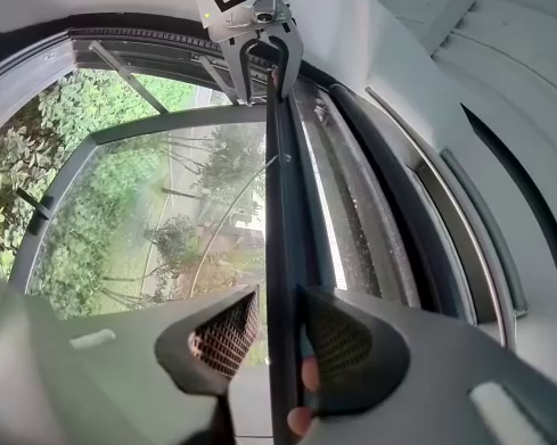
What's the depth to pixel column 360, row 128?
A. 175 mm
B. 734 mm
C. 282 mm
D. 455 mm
C

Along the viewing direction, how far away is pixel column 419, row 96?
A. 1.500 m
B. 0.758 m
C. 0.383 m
C

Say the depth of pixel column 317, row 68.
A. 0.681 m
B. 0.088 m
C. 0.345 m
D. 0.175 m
C

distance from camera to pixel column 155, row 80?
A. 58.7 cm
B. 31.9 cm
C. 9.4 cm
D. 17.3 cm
B

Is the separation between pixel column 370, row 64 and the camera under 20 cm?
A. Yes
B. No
B

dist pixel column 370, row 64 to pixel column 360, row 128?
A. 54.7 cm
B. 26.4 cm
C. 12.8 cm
B

